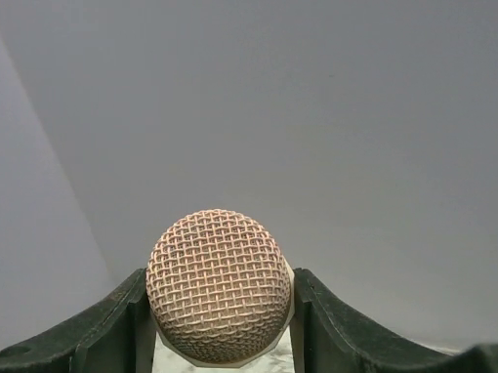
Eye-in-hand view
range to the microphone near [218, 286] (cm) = 12
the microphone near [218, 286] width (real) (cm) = 5
